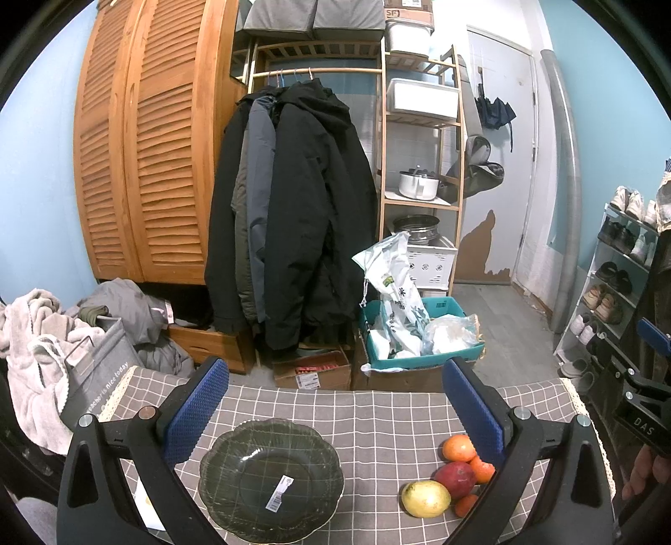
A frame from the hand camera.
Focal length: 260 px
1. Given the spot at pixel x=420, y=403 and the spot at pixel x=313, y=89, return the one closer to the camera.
The spot at pixel x=420, y=403.
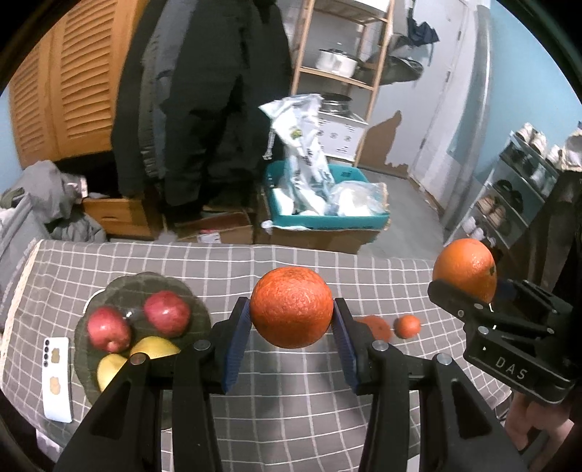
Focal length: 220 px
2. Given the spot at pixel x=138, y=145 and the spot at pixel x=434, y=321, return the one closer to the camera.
The spot at pixel x=434, y=321.
